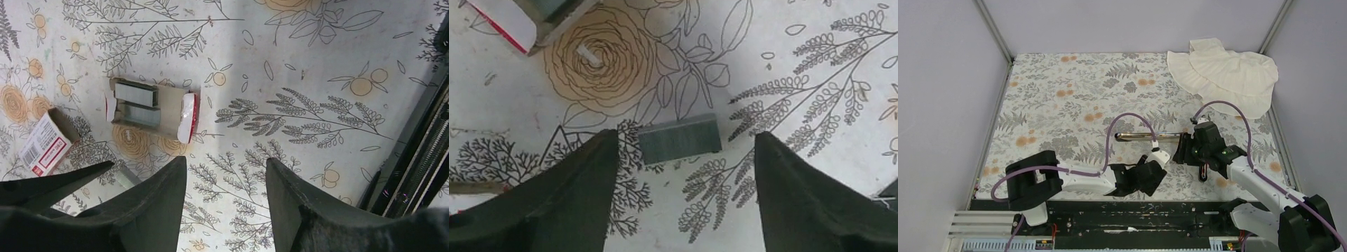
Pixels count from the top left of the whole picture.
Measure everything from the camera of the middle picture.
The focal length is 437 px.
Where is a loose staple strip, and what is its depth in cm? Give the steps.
Position in the image: (679, 138)
Edges: (639, 147), (719, 131)
Size in pixels = sqrt((719 - 639)**2 + (147 - 131)**2) = 82 px
True size ~ 2.9 cm
Depth = focal length * true size / size in pixels = 437 * 2.9 / 82 = 15.5 cm
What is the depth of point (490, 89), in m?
0.15
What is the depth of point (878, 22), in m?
0.15
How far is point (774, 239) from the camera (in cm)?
10.6
